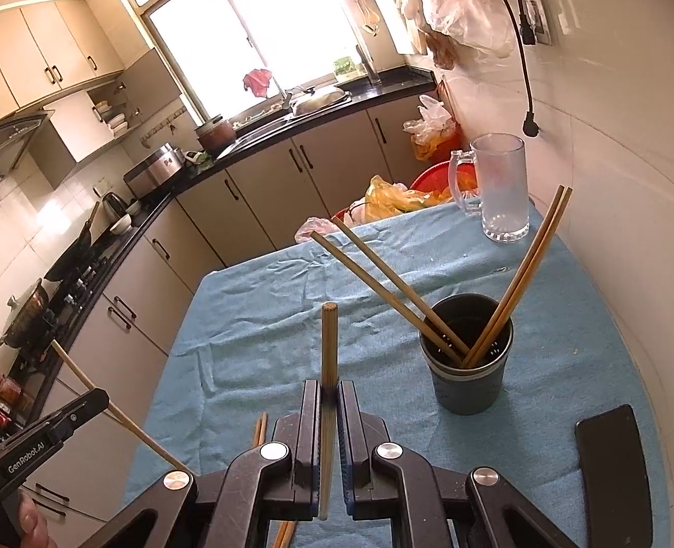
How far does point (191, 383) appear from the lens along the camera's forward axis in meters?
0.442

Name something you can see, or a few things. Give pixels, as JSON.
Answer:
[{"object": "dark holder", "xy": [469, 364]}]

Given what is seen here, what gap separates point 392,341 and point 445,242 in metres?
0.199

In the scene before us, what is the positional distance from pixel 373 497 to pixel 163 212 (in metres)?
1.635

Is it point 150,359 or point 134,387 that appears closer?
point 134,387

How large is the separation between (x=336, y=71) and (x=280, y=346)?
1.736 metres

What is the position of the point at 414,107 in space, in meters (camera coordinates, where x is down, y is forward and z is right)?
(-0.743, 1.216, 0.343)

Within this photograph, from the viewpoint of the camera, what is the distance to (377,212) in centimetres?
82.9

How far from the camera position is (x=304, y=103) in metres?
1.388

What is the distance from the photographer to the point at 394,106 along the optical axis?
4.005 ft

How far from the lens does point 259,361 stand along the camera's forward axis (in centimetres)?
43.0

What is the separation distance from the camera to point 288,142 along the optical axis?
134.6 centimetres

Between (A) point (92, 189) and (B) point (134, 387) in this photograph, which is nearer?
(B) point (134, 387)

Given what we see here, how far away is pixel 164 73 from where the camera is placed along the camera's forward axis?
57.41 inches

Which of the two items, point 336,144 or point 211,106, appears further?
point 211,106

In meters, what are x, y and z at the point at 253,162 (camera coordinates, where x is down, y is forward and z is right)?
(-0.545, 1.405, -0.395)

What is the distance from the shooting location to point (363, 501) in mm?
57

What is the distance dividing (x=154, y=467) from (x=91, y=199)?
180.7cm
